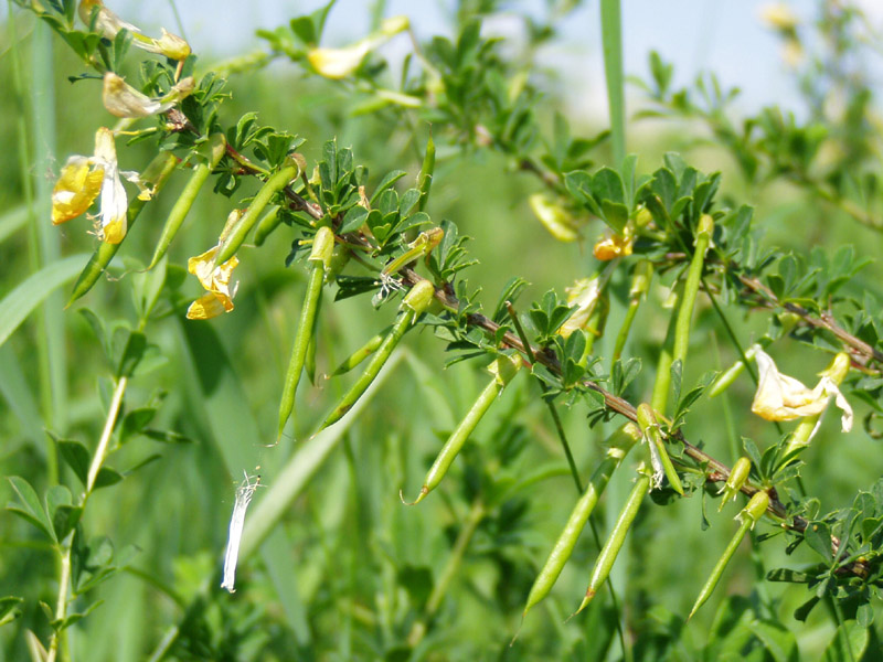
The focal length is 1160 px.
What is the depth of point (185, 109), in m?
0.20
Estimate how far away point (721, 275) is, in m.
0.24
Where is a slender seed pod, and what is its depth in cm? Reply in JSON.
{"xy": [305, 320], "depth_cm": 18.8}
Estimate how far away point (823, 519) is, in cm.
20.7
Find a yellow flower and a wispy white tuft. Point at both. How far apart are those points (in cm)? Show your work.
Yellow flower: at (93, 184), depth ≈ 19.7 cm
Wispy white tuft: at (236, 530), depth ≈ 19.9 cm
Gap across the image ≈ 6.4 cm
Depth gap = 19.9 - 19.7 = 0.2 cm
Straight-line distance = sqrt(gap across the image^2 + depth gap^2) = sqrt(6.4^2 + 0.2^2) = 6.4 cm
